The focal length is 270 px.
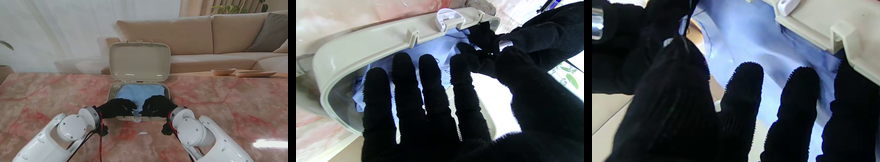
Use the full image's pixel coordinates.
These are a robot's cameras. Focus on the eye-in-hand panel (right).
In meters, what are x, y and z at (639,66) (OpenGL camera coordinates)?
(-0.054, 0.008, -0.154)

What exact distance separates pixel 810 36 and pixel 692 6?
0.087m

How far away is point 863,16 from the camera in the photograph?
0.117 metres

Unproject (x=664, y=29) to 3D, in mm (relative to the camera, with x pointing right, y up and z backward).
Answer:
(-41, 30, -158)

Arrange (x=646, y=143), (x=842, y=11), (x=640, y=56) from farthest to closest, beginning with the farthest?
1. (x=640, y=56)
2. (x=842, y=11)
3. (x=646, y=143)

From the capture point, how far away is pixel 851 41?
10.5 cm

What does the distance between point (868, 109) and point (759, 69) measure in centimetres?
6.2

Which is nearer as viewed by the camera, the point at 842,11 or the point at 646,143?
the point at 646,143

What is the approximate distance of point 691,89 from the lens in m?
0.075

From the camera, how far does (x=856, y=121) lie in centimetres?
10.8

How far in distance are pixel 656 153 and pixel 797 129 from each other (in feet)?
0.284

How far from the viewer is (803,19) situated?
0.125 metres

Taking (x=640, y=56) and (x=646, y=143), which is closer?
(x=646, y=143)

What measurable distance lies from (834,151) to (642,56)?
112 millimetres

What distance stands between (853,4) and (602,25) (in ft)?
0.361

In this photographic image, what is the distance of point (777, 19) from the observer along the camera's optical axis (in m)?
0.129

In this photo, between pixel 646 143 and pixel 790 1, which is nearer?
pixel 646 143

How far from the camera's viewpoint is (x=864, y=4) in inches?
4.76

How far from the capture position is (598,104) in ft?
1.780

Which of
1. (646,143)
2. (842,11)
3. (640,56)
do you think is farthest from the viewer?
(640,56)

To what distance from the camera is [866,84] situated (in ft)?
0.367

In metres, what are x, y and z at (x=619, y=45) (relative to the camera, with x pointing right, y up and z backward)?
(-0.073, 0.023, -0.173)
